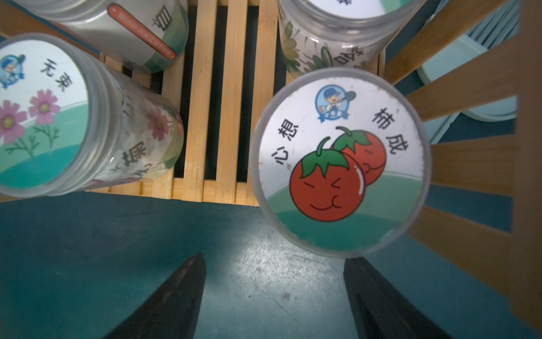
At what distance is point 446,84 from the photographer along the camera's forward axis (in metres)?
0.102

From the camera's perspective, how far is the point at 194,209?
205 millimetres

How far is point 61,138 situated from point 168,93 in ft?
0.341

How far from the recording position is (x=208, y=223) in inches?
7.99

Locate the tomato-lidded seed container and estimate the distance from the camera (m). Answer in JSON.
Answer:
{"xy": [340, 165], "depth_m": 0.088}

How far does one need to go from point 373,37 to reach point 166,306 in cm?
15.6

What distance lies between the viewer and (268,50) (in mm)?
187

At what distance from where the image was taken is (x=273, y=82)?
0.194 m

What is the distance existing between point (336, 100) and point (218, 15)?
7.19 inches

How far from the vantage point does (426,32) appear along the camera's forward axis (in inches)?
4.77

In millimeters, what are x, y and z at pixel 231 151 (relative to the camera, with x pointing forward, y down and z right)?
(185, -7, -38)

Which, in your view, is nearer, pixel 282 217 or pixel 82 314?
pixel 282 217

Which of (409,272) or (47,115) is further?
(409,272)

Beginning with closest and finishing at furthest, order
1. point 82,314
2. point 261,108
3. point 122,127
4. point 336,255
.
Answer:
point 336,255 → point 122,127 → point 261,108 → point 82,314

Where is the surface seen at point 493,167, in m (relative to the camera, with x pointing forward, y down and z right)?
(0.074, 0.003, 0.087)

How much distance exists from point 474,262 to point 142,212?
0.261m

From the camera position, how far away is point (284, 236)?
3.49 inches

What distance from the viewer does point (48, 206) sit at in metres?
0.215
